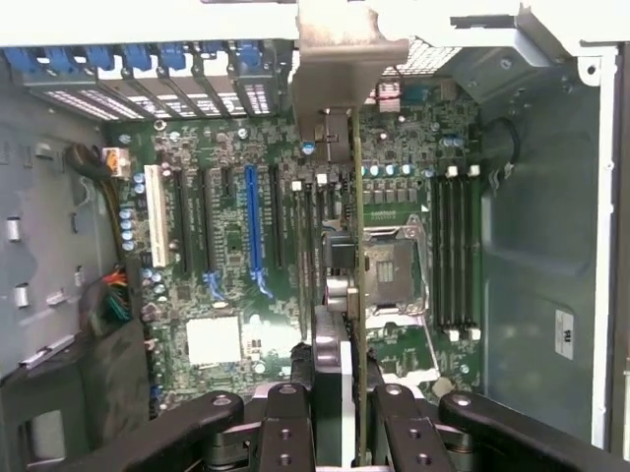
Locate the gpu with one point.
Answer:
(342, 294)

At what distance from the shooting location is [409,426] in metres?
0.086

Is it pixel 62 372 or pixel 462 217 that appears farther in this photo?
pixel 462 217

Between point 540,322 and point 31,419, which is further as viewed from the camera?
point 540,322

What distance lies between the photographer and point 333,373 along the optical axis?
0.111m

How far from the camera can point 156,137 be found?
1.084ft

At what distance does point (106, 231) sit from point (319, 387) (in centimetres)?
27.9

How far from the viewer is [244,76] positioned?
0.226 meters

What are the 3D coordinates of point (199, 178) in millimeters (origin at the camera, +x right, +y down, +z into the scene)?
(-99, -53, 333)

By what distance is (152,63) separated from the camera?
0.218m

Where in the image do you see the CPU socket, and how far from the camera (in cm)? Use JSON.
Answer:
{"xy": [389, 270], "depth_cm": 35.3}

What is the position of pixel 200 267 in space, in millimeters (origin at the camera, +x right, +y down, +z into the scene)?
(-101, 24, 342)

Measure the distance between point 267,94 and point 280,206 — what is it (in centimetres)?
10.1

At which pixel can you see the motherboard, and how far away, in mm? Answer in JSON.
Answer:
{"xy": [226, 286], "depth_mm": 345}

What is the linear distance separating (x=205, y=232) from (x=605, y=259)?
0.286 metres

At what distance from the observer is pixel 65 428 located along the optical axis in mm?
223

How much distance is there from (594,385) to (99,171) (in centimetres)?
34.8

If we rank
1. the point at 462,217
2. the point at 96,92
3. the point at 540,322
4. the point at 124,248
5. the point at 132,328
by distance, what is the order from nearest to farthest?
the point at 96,92, the point at 540,322, the point at 132,328, the point at 124,248, the point at 462,217

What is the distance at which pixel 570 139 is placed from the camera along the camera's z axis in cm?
22.9

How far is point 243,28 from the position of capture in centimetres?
18.5
